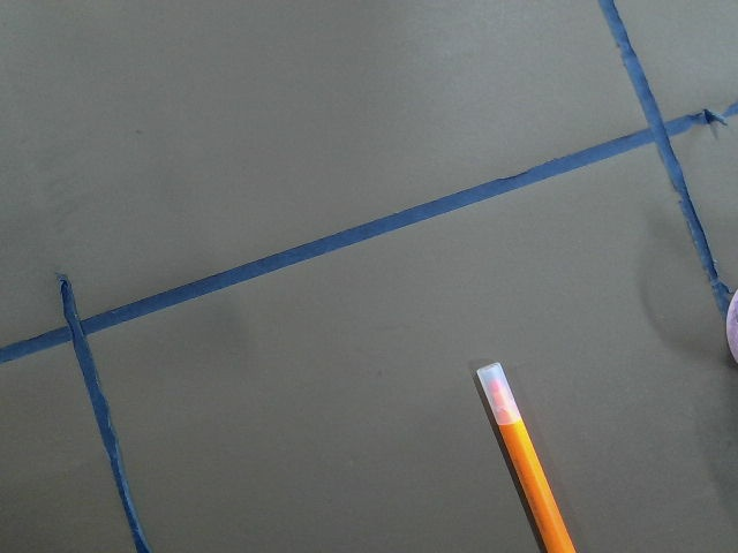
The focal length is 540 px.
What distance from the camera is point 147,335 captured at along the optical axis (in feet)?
1.136

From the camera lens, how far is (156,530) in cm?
33.9

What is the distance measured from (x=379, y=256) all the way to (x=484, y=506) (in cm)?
17.2

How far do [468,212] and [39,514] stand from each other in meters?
0.337

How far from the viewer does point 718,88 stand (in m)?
0.355

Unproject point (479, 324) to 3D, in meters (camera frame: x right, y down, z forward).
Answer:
(0.071, 0.029, 0.346)

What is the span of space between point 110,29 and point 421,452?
1.140 ft

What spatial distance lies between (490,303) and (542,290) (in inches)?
1.36

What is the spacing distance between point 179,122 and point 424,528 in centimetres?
30.7

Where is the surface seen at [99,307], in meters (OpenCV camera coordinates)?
(-0.175, 0.018, 0.347)

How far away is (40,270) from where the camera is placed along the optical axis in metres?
0.349

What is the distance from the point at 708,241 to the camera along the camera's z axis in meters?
0.349

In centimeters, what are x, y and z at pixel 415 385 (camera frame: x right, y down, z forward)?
(3.0, 6.9, 34.4)

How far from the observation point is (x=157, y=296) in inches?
13.69

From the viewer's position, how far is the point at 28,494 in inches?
13.39

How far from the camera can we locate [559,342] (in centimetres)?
34.5

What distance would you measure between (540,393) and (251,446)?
7.38 inches

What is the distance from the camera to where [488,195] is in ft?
1.152
